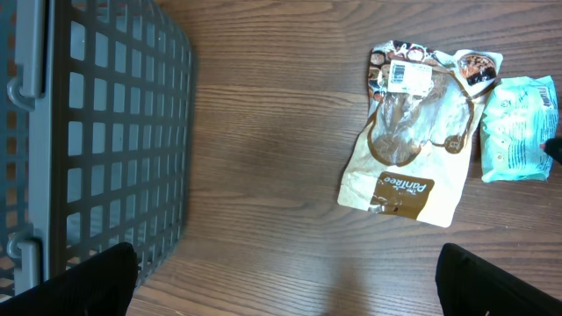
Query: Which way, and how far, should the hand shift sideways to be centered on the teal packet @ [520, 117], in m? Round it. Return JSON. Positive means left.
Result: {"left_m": -0.28}
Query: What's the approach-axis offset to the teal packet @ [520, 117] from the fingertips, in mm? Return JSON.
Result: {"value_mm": 250}
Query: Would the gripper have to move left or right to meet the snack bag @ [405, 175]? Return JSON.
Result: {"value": "right"}
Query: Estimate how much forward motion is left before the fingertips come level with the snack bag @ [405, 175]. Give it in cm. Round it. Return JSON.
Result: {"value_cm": 25}
